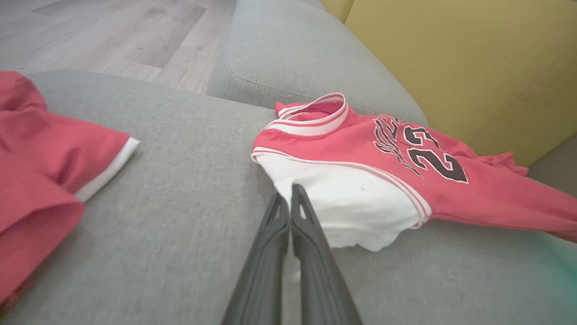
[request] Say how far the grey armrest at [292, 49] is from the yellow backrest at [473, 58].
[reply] 46.2 centimetres
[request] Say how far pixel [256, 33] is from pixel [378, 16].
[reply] 71.0 centimetres
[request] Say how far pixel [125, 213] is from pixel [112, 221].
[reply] 0.9 centimetres
